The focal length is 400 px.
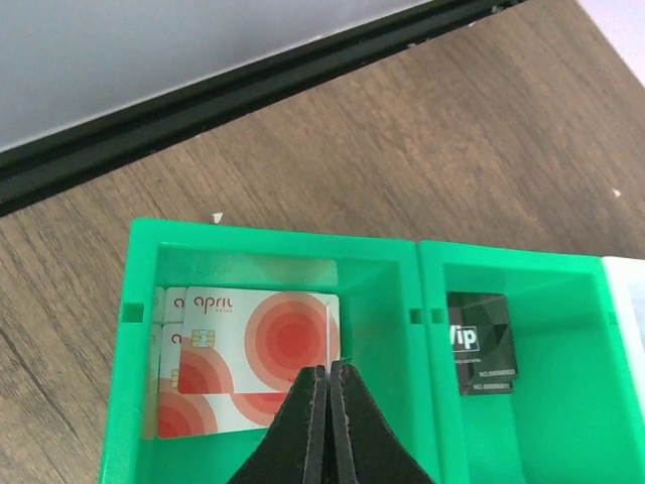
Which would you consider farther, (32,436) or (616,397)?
(616,397)

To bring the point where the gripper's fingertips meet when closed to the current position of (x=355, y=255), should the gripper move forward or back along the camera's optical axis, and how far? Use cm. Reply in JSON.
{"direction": "forward", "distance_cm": 7.6}

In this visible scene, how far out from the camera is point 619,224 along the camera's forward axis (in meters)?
0.359

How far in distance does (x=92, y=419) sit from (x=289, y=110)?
217 millimetres

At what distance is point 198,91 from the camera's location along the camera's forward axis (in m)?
0.291

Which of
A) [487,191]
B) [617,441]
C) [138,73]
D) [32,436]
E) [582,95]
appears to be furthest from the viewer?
[582,95]

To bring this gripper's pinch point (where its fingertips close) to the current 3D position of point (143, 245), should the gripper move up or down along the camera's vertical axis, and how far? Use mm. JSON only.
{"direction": "up", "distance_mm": 35}

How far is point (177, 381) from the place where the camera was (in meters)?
0.193

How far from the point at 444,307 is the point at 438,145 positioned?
17.9 centimetres

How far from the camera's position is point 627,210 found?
369mm

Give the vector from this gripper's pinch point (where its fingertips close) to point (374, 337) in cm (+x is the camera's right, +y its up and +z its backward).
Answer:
(2.3, -1.0, -9.9)

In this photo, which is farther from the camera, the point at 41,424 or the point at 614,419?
the point at 614,419

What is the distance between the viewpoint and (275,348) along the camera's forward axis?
0.696ft

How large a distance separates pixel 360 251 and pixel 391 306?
0.099ft

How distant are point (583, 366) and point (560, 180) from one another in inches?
7.60

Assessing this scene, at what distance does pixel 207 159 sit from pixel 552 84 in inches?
13.85

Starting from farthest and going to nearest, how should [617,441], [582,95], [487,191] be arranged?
1. [582,95]
2. [487,191]
3. [617,441]

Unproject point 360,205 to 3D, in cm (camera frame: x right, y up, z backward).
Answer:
(2.3, 2.8, -27.3)

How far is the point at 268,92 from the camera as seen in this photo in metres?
0.298

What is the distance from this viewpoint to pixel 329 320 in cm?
22.5

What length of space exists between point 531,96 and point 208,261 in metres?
0.355

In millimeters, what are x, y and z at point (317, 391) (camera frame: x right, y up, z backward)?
(-2, -28, -76)

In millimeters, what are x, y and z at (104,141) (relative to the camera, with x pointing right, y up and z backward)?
(-143, 67, -251)

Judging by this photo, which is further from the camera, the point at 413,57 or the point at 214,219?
the point at 413,57

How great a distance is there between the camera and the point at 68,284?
0.200 m

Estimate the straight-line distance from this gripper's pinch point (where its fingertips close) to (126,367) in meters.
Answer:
0.076

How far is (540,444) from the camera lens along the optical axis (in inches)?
9.42
